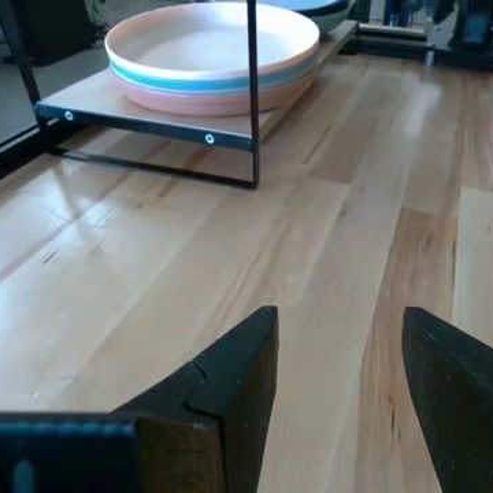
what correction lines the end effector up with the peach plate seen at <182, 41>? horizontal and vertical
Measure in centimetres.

13.4 cm left; 10.1 cm up

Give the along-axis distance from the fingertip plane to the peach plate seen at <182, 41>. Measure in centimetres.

38.6 cm

